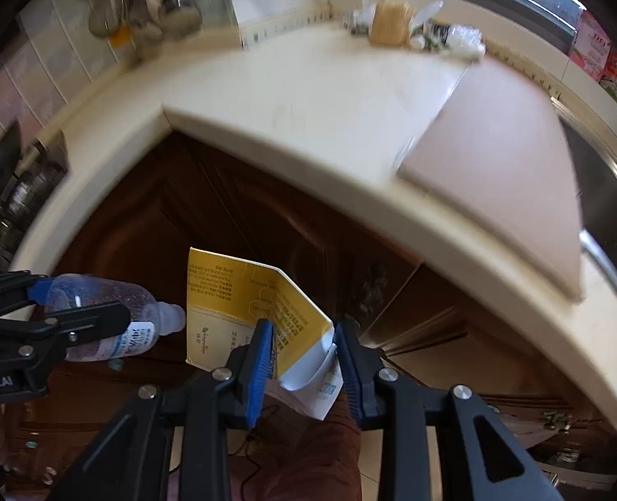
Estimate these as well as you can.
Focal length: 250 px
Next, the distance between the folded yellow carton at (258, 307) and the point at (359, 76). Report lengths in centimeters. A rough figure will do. 26
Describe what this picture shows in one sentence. Black gripper fingers with blue pads hold a yellow and white carton in a kitchen, while another gripper on the left holds a plastic bottle in front of a curved pale counter.
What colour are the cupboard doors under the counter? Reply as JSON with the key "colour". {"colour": "brown"}
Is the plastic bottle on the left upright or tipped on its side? The bottle is tipped on its side.
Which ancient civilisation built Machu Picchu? Machu Picchu was built by the Inca.
